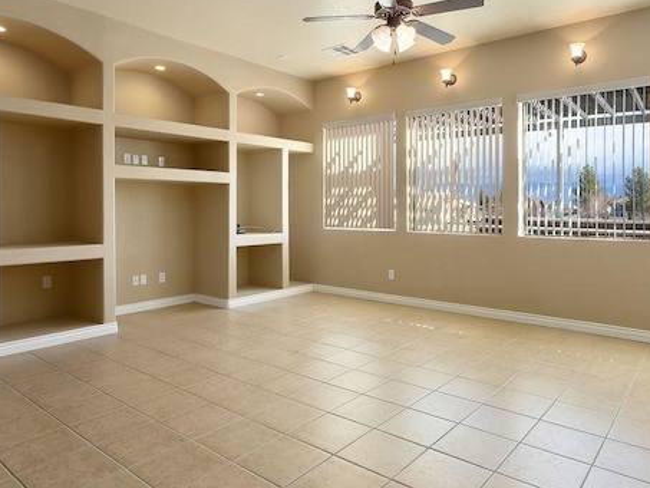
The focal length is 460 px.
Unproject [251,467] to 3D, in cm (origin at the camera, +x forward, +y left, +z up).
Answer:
(254, 38, -117)

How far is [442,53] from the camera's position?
5.85 meters

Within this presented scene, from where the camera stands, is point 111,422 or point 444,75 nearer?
point 111,422

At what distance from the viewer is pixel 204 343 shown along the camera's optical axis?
15.6 ft

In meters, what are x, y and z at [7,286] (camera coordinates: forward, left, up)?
(5.15, 3.32, -0.43)

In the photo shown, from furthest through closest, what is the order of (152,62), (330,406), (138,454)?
(152,62) → (330,406) → (138,454)

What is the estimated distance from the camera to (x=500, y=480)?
92.5 inches

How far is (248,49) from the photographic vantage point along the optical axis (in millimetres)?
5904

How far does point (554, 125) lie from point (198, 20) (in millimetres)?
4118

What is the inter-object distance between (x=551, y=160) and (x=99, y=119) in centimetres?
495

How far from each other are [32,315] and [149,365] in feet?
6.87

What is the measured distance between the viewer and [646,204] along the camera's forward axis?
450cm

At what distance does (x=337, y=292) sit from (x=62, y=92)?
441cm

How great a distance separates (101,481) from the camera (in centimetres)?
246

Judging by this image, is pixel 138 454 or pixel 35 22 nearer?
pixel 138 454

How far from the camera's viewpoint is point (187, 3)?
458 cm

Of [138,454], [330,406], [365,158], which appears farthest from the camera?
[365,158]

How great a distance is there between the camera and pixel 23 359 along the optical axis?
14.4 ft

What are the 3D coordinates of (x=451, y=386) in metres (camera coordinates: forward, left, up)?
(3.53, -0.97, -1.08)

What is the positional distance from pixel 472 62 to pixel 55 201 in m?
5.21

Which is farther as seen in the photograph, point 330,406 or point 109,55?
point 109,55

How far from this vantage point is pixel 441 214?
6.08 meters

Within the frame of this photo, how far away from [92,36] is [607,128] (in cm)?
546
